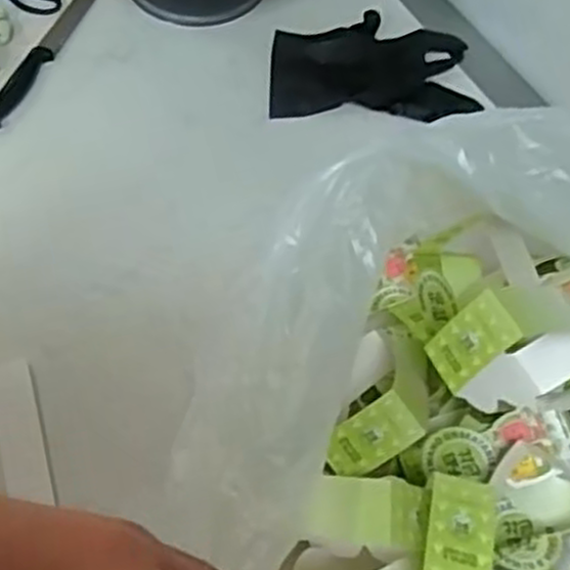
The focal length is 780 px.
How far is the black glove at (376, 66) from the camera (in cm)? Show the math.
Edges: (269, 101), (483, 108)
True span ≈ 24.1 cm
Span in the image = sqrt((483 - 269)^2 + (108 - 101)^2) = 214 px
Distance from the camera = focal length * true span / span in the image = 780 * 24.1 / 214 = 87.8 cm
